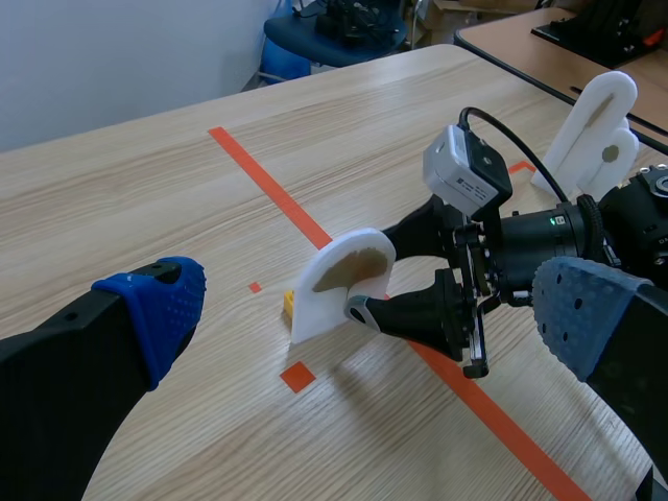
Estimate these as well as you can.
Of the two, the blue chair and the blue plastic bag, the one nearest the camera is the blue chair.
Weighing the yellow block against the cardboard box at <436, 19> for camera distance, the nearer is the yellow block.
